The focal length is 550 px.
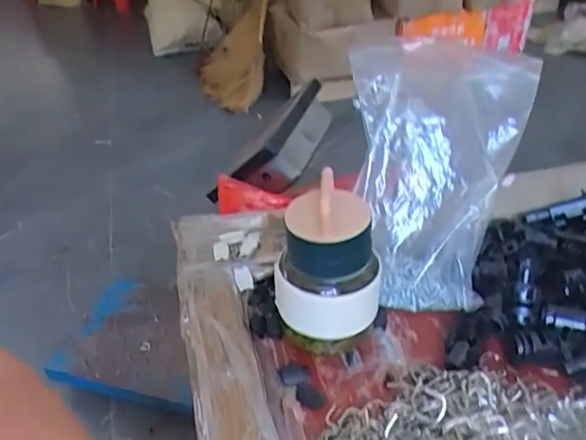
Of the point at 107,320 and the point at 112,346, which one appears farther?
the point at 107,320

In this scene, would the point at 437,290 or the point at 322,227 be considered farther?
the point at 437,290

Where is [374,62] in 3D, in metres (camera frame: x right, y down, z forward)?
(0.069, -0.133, 0.466)

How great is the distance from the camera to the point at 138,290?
1.439 meters

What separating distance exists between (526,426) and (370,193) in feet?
0.703

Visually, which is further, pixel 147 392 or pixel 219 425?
pixel 147 392

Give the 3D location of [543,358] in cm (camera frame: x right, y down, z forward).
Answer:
(18.6, 10.3, 41.0)

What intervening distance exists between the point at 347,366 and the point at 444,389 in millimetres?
80

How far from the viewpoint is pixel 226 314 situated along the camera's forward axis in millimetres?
450

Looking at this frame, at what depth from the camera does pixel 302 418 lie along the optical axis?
0.378m

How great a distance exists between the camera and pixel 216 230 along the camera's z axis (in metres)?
0.533

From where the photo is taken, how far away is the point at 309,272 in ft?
1.280

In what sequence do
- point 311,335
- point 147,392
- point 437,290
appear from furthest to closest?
1. point 147,392
2. point 437,290
3. point 311,335

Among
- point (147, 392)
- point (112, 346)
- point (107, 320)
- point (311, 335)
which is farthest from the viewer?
point (107, 320)

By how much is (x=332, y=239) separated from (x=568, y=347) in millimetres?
204

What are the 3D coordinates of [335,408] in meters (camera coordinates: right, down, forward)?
(0.029, 0.130, 0.381)

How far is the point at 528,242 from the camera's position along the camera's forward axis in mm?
465

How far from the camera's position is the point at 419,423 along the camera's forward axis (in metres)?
0.336

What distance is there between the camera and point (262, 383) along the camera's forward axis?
1.272 ft

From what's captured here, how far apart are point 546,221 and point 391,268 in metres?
0.153

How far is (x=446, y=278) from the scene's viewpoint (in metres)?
0.464

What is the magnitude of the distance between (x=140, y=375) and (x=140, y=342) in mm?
91

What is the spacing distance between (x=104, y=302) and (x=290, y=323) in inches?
44.67
